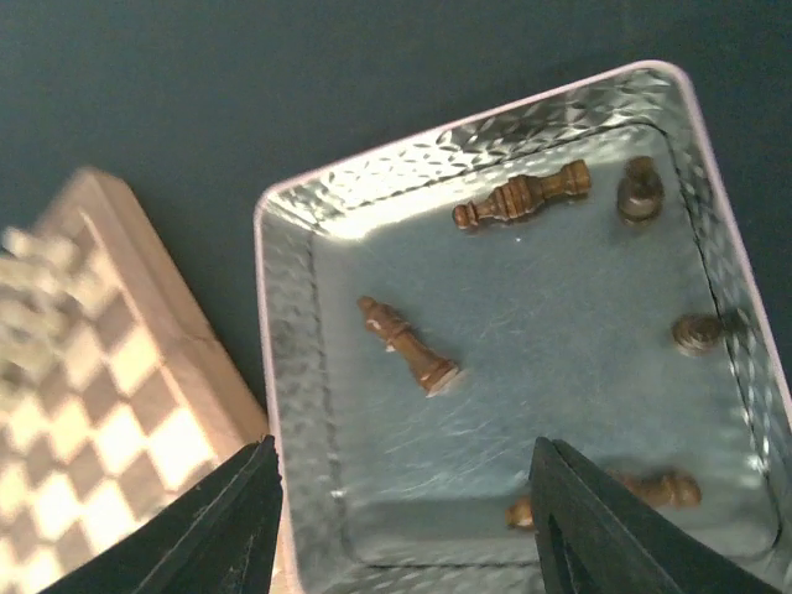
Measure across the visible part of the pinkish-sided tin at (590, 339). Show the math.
Actual size ≈ 17.4 cm
Opposite edges: (264, 372), (767, 322)
Size in the image = √((767 - 264)² + (372 - 322)²) = 505 px
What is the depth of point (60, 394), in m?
0.28
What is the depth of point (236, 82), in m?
0.30
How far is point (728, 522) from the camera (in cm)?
17.0
